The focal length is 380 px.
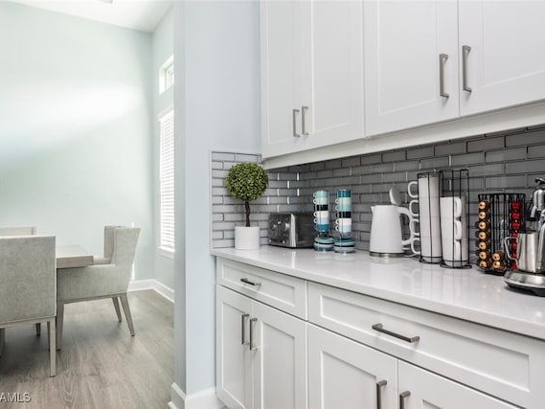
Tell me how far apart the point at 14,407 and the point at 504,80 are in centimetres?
276

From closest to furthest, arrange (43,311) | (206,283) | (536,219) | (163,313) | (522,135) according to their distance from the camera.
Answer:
(536,219), (522,135), (206,283), (43,311), (163,313)

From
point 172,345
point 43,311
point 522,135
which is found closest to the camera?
point 522,135

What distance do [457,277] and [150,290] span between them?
455 cm

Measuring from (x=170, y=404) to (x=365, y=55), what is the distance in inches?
79.4

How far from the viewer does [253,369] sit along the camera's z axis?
1676mm

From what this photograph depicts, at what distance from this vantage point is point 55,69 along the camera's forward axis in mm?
4693

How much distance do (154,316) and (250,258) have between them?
8.61 ft

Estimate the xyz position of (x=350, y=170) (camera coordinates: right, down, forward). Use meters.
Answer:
(0.41, -0.18, 2.02)

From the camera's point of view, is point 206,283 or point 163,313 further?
point 163,313

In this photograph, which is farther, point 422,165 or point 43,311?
point 43,311

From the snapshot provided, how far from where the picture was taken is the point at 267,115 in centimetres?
208

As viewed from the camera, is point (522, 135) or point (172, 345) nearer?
point (522, 135)

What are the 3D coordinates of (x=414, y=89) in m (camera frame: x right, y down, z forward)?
(0.48, -0.39, 1.29)

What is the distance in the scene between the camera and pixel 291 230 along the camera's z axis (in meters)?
2.00

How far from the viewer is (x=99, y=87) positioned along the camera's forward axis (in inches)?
194

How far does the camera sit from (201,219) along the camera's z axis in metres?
2.02

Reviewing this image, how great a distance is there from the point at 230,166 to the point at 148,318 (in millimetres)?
2406

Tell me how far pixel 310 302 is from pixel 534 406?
714mm

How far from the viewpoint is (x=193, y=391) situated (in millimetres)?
1969

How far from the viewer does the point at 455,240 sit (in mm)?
1311

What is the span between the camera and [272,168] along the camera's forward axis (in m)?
2.16

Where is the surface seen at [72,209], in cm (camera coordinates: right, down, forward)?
(-252, 6, 478)
